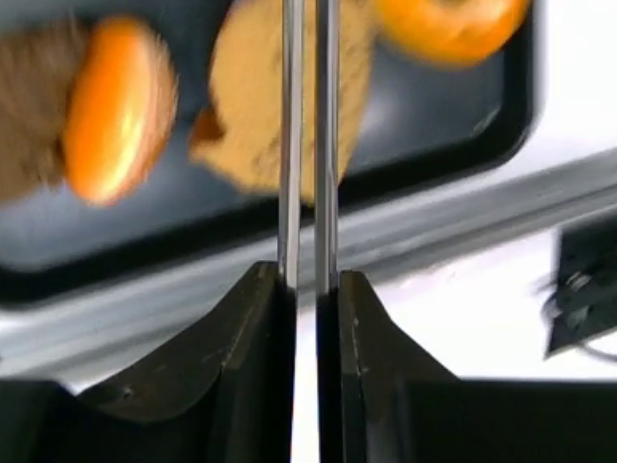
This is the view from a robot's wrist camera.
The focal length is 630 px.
**Question:** Drag the round orange bun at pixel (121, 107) horizontally toward the nearest side edge of the frame. Which of its sides is at the back, left or right?
**Answer:** right

**Question:** If the robot grabbed at the view's centre and missed the round orange bun, which way should the next attempt move, right or left?
**Answer:** left

